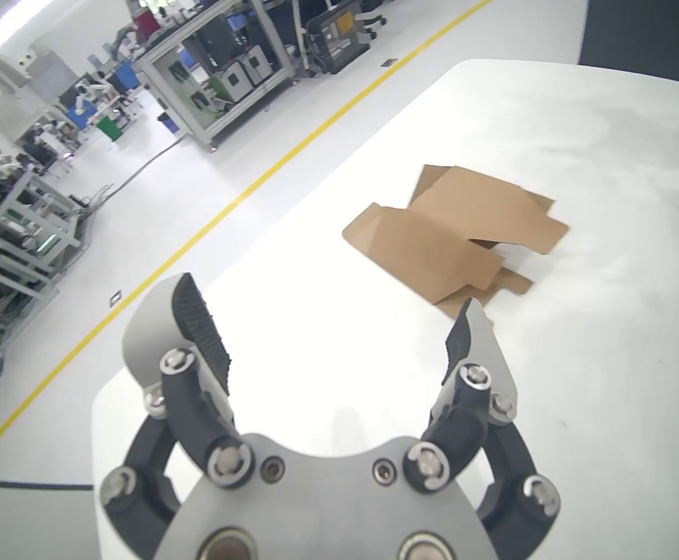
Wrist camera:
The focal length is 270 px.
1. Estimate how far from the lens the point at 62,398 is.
155.4 centimetres
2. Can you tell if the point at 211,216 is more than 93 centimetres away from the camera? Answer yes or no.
yes
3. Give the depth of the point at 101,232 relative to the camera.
271.3 centimetres
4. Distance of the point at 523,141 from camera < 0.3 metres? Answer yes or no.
no
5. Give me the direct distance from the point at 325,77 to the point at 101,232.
287.5 centimetres
